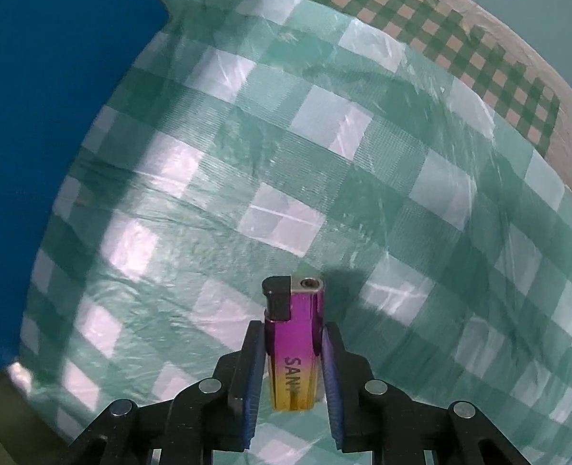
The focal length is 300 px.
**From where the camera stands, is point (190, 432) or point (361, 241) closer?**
Going with point (190, 432).

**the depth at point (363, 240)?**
It's about 5.6 in away.

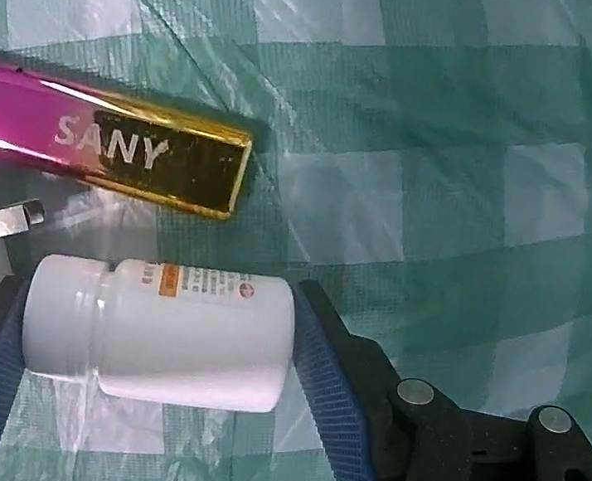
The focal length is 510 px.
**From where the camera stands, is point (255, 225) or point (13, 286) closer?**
Going with point (13, 286).

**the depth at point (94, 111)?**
It's about 4.2 in away.

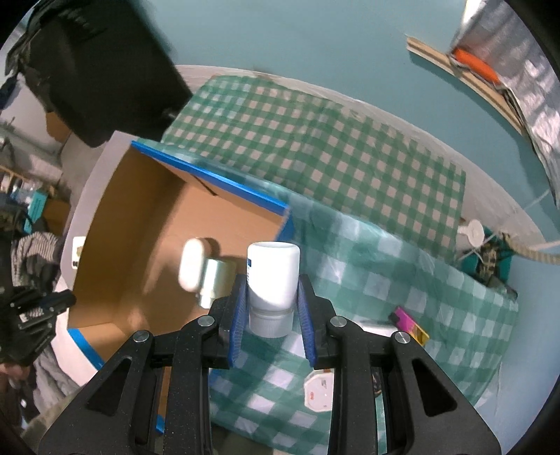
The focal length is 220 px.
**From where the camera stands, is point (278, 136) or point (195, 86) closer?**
Going with point (278, 136).

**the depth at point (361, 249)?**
It's about 10.5 in away.

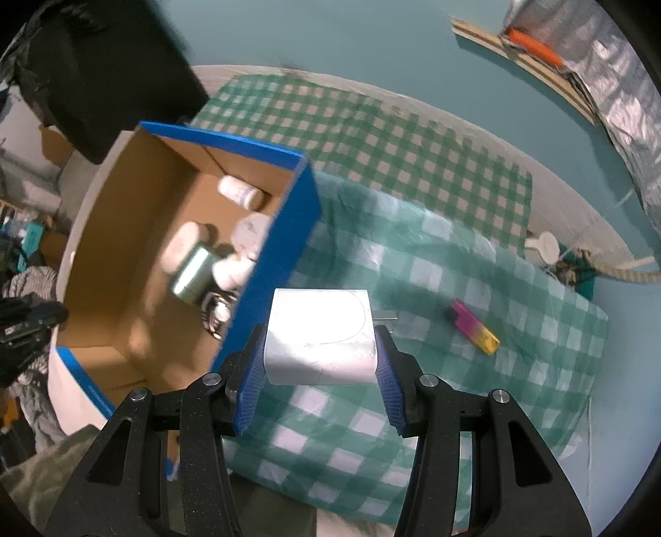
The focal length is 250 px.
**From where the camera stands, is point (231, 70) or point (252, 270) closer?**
Going with point (252, 270).

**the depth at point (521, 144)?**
It's about 20.3 in away.

